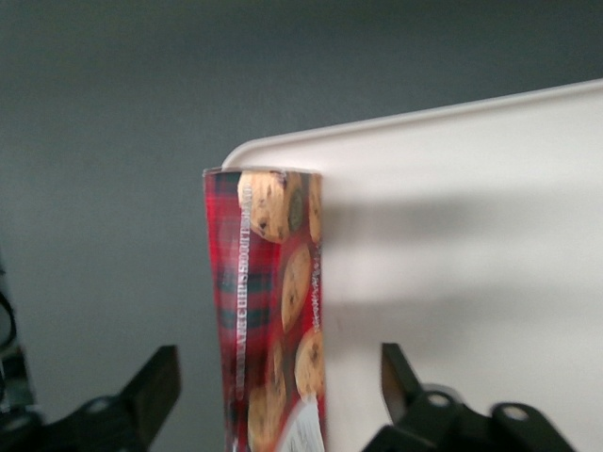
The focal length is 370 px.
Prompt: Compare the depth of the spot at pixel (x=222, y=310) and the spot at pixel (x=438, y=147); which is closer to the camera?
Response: the spot at pixel (x=222, y=310)

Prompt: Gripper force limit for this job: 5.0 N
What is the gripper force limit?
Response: The gripper force limit is 5.0 N.

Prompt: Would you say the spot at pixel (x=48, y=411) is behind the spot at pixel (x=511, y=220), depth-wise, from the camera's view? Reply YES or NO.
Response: YES

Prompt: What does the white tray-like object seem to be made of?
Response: It looks like smooth plastic.

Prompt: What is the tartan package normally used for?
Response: It is normally used for holding and selling cookies.

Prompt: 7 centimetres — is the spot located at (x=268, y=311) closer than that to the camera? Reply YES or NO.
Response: NO

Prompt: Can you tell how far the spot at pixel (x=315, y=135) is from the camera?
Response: 22.9 centimetres

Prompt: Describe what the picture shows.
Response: A red tartan package with cookies pictured on it sits at the edge of a white tray-like object on a grey surface, with black gripper fingers at the bottom of the view.

